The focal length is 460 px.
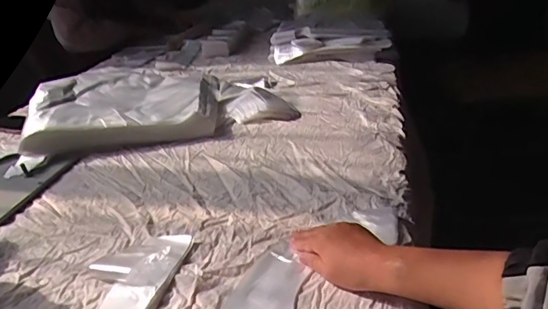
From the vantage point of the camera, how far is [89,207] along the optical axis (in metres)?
0.72

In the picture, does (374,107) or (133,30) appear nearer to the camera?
(374,107)

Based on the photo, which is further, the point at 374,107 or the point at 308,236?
the point at 374,107

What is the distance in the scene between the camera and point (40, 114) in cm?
90.8

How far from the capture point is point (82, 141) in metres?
0.88

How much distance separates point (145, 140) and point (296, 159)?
0.30 metres

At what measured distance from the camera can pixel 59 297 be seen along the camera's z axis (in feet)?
1.80

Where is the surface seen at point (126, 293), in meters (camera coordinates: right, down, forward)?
(-0.170, 0.159, 0.531)

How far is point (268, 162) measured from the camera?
776 millimetres

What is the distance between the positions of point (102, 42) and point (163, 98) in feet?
2.97

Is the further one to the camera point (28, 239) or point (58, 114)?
point (58, 114)

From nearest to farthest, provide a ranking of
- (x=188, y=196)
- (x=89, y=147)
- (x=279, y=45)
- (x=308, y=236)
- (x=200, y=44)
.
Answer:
(x=308, y=236) → (x=188, y=196) → (x=89, y=147) → (x=279, y=45) → (x=200, y=44)

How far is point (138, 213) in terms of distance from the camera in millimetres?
685

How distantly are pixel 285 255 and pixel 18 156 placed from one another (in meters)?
0.62

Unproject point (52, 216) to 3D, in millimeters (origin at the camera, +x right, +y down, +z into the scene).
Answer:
(-340, 95, 708)

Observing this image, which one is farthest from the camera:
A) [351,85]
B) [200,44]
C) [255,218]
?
[200,44]

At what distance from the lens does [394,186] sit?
0.68 metres

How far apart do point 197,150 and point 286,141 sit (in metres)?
0.16

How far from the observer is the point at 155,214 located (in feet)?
2.23

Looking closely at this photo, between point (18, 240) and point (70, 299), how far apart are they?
0.18 meters

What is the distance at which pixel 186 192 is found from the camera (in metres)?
0.72

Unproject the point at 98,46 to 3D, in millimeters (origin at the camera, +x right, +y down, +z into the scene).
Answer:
(-646, -398, 1708)

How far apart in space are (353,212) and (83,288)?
34.9 centimetres
